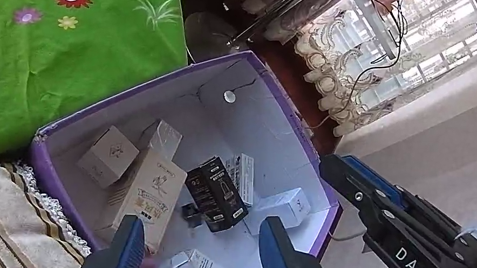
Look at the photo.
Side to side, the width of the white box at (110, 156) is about 5 centimeters.
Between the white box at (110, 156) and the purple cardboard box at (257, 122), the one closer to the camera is the white box.
